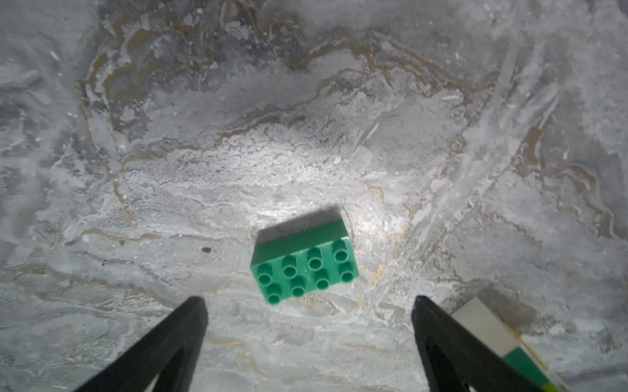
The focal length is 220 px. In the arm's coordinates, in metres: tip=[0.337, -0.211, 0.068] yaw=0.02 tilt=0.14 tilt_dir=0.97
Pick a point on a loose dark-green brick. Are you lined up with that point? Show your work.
Loose dark-green brick: pixel (305, 265)
Going straight down, the gripper lands at: (304, 249)
Gap right in the picture ≈ 0.000 m
Gap up in the picture ≈ -0.010 m
Picture right, in the arm's axes = (cos(yaw), sin(yaw)) = (cos(0.02), sin(0.02)) = (1.000, 0.020)
Picture up, in the arm's axes = (-sin(yaw), cos(yaw)) = (-0.020, 1.000)
Move = gap right · picture right + gap up · picture up = 0.000 · (1.000, 0.020) + (-0.010) · (-0.020, 1.000) = (0.000, -0.010) m
New position = tip + move = (0.337, -0.211) + (0.000, -0.010) = (0.337, -0.221) m
Distance to move = √(0.000² + (-0.010)²) = 0.010 m
Lined up (within 0.02 m)? 0.010 < 0.02, so yes
